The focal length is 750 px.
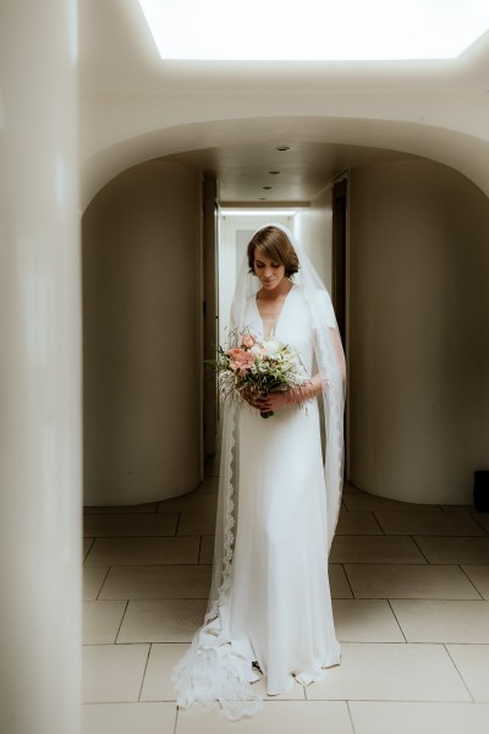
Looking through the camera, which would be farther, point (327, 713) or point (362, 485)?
point (362, 485)

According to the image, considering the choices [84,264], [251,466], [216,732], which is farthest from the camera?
[84,264]

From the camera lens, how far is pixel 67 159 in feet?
5.36

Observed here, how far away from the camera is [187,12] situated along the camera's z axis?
11.2 feet

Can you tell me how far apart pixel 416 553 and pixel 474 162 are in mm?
2665

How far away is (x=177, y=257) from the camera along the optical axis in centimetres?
649

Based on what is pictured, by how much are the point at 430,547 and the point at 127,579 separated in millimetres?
2173

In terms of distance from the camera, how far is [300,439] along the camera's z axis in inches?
144

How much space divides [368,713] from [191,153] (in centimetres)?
462

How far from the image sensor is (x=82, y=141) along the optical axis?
3955 millimetres

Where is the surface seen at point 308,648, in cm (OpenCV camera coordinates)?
(31, 134, 357)

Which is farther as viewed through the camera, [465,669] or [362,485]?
[362,485]

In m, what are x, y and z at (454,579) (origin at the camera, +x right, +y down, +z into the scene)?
(1.34, 1.36, 4.79)

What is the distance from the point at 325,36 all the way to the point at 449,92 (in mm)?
803

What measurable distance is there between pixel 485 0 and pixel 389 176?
319cm

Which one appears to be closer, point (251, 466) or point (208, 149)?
point (251, 466)

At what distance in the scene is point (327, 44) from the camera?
3629 mm

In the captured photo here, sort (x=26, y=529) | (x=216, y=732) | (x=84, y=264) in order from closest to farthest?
(x=26, y=529), (x=216, y=732), (x=84, y=264)

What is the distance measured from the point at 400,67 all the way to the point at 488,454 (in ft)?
12.5

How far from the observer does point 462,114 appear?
158 inches

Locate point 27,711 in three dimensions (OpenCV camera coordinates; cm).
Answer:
(-46, 74, 160)

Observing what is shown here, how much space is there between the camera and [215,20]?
346cm

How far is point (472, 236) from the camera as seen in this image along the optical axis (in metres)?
6.22
